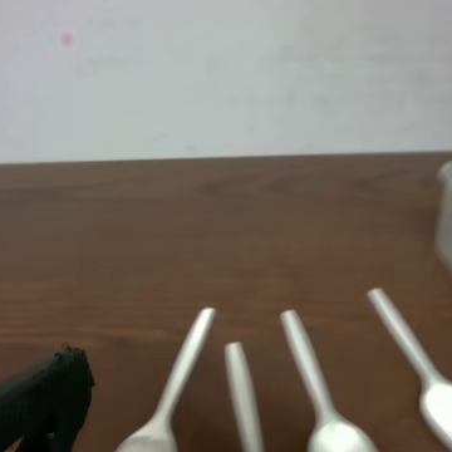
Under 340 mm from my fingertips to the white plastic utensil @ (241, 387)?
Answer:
yes
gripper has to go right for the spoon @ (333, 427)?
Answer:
yes
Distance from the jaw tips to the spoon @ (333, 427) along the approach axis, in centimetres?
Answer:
10.1
